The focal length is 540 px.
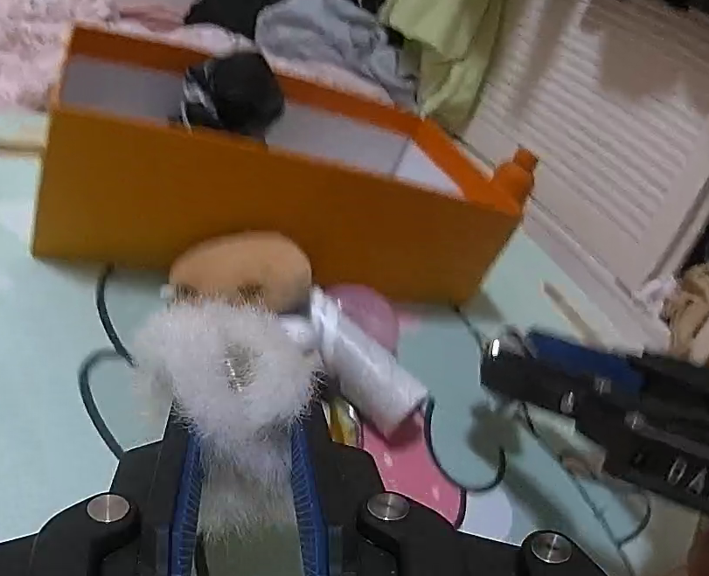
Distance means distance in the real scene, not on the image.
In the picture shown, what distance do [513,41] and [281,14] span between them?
56.3 cm

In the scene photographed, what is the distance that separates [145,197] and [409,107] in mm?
1134

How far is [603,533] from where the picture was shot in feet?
0.700

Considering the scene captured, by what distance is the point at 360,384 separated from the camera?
19.7 cm

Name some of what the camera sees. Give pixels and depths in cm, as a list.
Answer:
- orange cardboard box (245,217): 21.6 cm

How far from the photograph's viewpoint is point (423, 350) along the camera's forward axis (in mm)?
266

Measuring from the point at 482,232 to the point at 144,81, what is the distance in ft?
0.675

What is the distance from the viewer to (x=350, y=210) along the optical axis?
23.5 cm

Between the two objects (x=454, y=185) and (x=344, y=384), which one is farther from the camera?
(x=454, y=185)

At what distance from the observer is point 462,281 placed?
0.990ft

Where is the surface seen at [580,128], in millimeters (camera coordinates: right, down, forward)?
(442, -290, 930)

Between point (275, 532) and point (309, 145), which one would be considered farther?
point (309, 145)

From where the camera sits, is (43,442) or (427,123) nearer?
(43,442)

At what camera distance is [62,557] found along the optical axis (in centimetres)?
5.6

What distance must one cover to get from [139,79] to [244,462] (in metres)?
0.247

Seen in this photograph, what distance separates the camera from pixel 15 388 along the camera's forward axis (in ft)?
0.470

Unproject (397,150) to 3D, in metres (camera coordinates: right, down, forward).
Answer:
(0.033, -0.098, 0.380)

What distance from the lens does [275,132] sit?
0.332m
